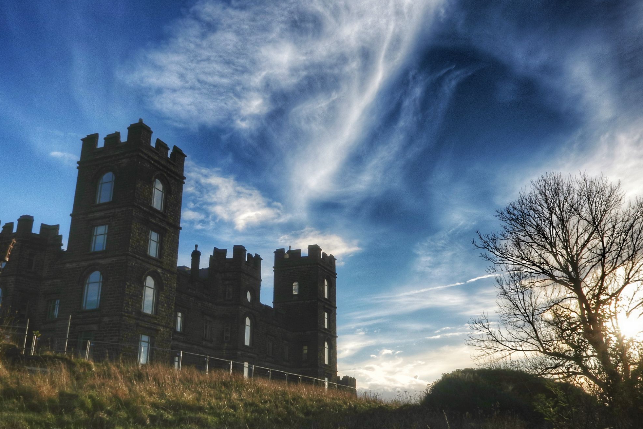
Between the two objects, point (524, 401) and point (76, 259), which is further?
point (76, 259)

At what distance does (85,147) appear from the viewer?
101 feet

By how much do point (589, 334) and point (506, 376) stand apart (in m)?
11.7

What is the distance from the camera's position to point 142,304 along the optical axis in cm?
2763

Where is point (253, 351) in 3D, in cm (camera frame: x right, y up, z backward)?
(-501, -997, -4107)

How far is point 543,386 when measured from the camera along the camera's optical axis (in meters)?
22.5

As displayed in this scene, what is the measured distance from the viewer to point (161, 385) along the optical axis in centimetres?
1734

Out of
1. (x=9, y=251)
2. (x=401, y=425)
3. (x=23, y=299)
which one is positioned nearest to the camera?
(x=401, y=425)

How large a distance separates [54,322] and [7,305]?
338cm

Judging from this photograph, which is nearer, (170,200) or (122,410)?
(122,410)

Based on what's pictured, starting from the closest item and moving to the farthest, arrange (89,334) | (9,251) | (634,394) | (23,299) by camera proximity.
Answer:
(634,394), (9,251), (89,334), (23,299)

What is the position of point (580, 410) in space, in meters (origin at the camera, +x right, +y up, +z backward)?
(5.36, -4.07, -12.08)

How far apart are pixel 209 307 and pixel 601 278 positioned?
1014 inches

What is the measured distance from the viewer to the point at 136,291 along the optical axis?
2737 cm

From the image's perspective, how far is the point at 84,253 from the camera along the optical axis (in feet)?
92.2

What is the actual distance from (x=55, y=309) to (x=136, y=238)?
8165 millimetres

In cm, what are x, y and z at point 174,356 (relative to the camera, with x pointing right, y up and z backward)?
(-862, -827, -3264)

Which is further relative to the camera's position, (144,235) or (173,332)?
(173,332)

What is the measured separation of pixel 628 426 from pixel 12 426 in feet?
40.9

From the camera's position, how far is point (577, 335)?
1398 cm

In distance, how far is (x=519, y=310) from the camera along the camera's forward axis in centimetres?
2167

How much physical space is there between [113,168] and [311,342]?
24610mm

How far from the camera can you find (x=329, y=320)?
50.6 meters
